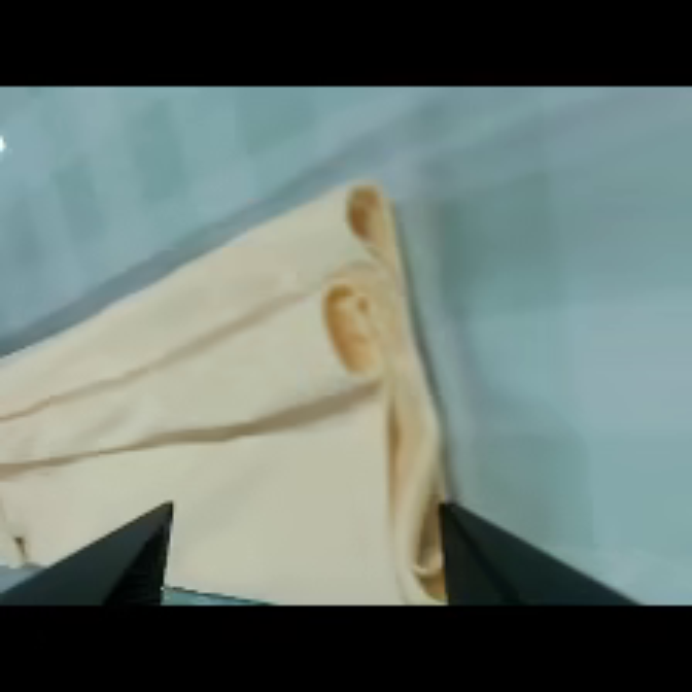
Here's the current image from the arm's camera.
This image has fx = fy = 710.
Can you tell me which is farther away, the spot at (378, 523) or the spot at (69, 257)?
spot at (69, 257)
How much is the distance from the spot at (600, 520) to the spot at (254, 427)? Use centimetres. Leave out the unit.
15.4
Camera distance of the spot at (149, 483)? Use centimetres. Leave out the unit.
40.5
